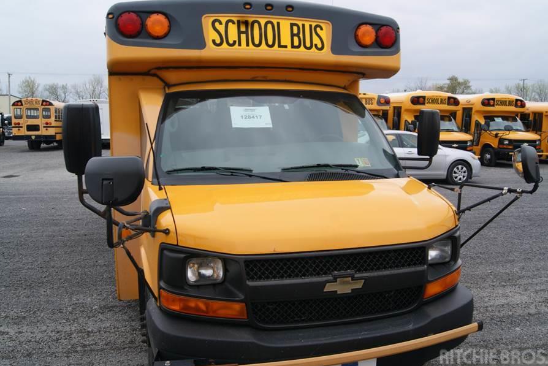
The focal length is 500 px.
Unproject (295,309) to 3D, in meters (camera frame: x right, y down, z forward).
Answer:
(0.12, 0.71, 2.76)

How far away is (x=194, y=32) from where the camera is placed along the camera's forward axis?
3.88 meters

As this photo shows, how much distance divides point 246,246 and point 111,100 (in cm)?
234

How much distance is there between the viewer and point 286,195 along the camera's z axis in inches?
120

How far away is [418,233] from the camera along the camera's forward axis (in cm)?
287

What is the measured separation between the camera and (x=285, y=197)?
3015mm

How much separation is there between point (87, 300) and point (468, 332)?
390 cm

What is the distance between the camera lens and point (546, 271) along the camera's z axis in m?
6.32

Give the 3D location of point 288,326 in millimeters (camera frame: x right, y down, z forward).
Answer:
(79, 787, 2718)

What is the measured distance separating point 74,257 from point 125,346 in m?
3.02

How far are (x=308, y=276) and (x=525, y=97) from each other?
256 ft

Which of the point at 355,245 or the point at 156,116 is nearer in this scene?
the point at 355,245

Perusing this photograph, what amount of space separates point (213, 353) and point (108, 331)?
233 cm

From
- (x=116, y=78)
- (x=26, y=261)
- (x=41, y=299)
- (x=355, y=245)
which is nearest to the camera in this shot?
(x=355, y=245)

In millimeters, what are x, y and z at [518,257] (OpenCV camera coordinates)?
(3405, 1040, 6890)

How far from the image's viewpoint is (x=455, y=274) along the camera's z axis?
3.13 m

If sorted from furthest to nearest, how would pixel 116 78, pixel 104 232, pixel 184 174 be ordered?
1. pixel 104 232
2. pixel 116 78
3. pixel 184 174

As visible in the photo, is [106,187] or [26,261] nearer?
[106,187]

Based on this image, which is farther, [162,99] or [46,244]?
[46,244]

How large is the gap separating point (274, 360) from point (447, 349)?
1114 mm

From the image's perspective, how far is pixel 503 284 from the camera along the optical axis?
5.83 metres

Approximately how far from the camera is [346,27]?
13.9ft

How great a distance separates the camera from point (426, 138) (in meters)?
4.38
